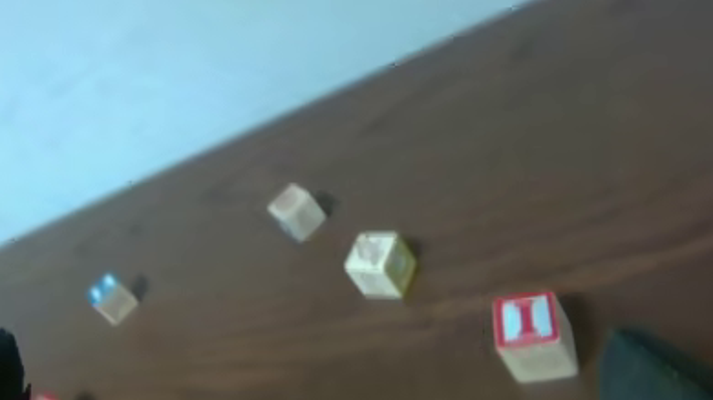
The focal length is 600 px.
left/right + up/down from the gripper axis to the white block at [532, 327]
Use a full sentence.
To center the white block at [532, 327] on the tool axis, the gripper moves 0.107 m to the right and 0.115 m down.
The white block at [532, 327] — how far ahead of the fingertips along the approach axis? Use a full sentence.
Along the gripper's pointing direction, the white block at [532, 327] lies ahead of the fingertips by 0.147 m.
